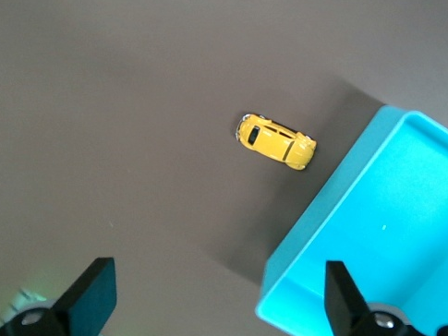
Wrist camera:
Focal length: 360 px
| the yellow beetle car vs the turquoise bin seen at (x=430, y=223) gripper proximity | The yellow beetle car. |
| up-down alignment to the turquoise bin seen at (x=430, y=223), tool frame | Down: 104 mm. |
